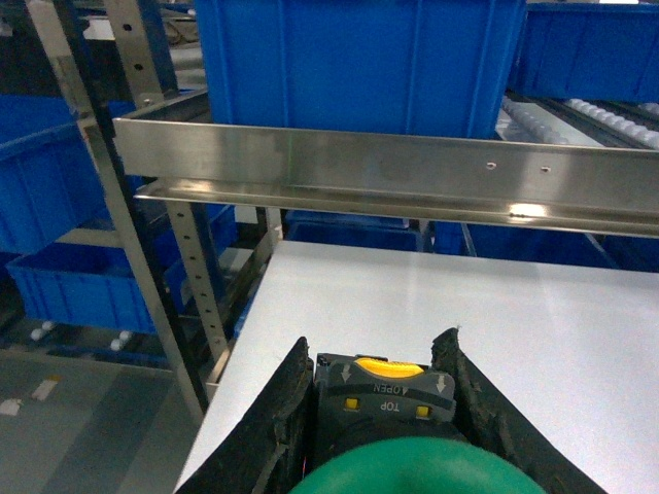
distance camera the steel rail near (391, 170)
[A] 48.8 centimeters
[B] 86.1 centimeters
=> [A]
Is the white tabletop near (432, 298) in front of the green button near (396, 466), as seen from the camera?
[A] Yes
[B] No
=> [B]
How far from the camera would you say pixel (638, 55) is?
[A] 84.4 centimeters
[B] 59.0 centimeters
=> [A]
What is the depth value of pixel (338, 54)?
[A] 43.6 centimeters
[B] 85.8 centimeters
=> [A]
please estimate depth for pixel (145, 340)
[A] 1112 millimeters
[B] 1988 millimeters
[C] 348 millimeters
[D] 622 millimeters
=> [A]
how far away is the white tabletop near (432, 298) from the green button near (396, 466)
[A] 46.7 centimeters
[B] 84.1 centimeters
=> [A]
